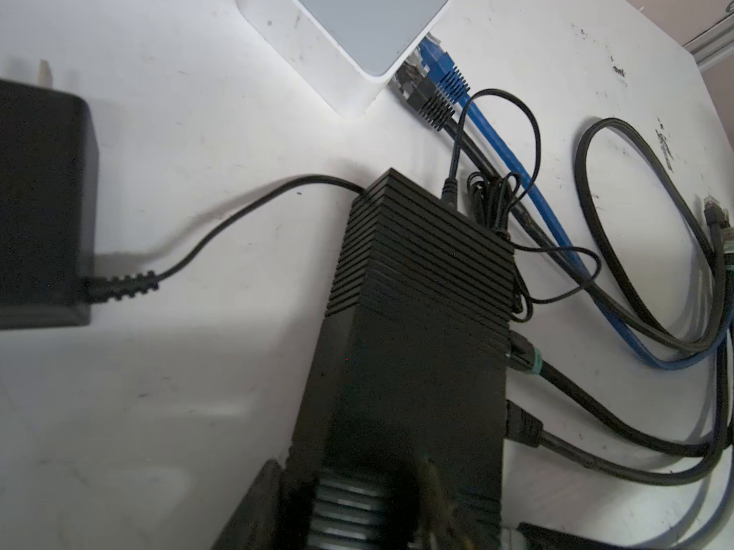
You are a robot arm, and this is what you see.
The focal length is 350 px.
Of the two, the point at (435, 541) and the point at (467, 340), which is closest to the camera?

the point at (435, 541)

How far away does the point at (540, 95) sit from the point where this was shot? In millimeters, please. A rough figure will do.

267 mm

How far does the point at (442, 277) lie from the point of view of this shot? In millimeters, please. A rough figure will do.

124 mm

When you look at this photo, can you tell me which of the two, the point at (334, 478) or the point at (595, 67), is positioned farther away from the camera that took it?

the point at (595, 67)

